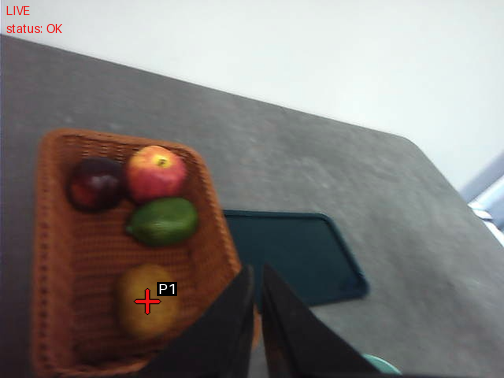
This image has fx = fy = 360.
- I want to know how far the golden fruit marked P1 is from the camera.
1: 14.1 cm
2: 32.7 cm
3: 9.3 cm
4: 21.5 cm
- 2
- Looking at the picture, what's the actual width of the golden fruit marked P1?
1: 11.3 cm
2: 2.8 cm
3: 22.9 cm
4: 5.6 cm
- 4
